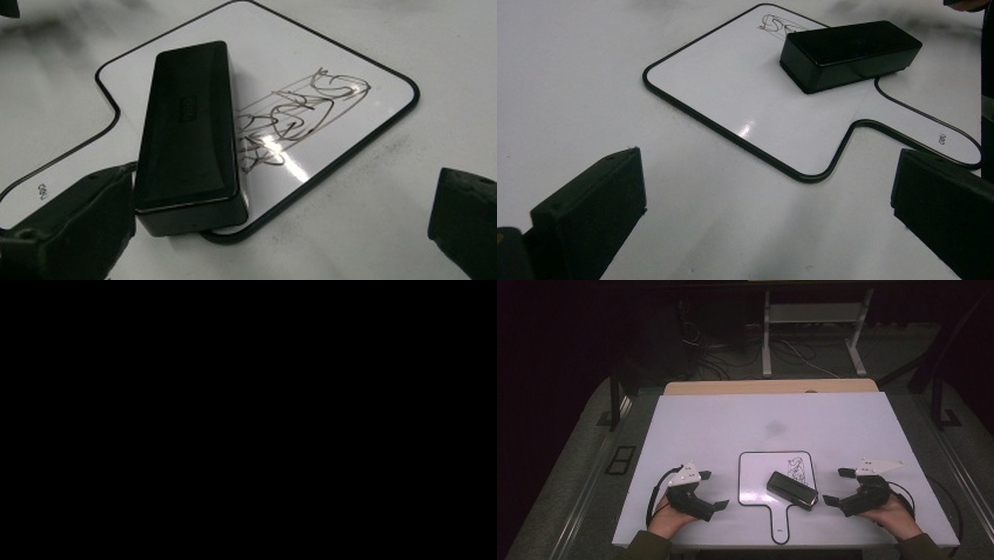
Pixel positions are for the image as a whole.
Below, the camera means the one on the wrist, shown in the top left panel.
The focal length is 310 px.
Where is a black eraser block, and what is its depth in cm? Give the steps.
Location: (189, 134)
Endpoints: (140, 145), (235, 133)
Size in pixels = sqrt((235 - 140)**2 + (145 - 133)**2) = 96 px
Physical size ~ 4.9 cm
Depth = focal length * physical size / size in pixels = 310 * 4.9 / 96 = 15.8 cm
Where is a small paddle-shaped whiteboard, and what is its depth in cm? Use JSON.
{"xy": [345, 73], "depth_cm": 21.2}
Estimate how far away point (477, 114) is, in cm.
17.8
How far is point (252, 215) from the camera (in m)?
0.156
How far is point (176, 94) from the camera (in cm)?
17.9
